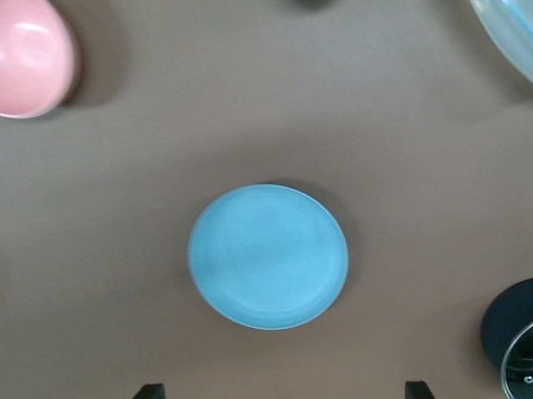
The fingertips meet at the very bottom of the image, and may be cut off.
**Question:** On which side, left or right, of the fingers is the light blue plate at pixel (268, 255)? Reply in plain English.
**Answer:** Compared with the jaws, the light blue plate at pixel (268, 255) is off to the left.

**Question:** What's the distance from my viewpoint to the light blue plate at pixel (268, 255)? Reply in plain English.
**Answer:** The estimated depth of the light blue plate at pixel (268, 255) from the camera is 0.53 m.

